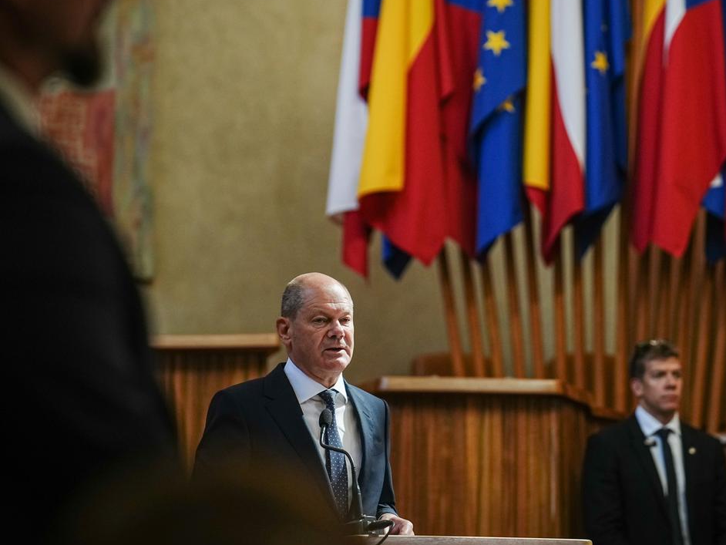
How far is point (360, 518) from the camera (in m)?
6.832
